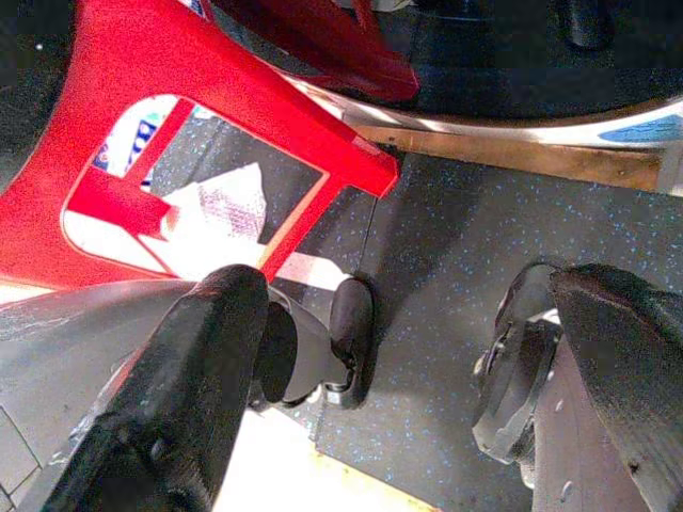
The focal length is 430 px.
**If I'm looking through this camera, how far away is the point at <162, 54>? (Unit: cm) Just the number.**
33.2

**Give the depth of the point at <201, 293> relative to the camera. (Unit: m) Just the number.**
0.076

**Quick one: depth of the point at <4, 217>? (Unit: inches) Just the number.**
13.0

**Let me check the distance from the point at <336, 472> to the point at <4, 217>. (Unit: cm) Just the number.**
60.1

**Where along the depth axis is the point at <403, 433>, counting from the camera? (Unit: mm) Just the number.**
645

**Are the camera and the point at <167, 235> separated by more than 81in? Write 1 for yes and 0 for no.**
0

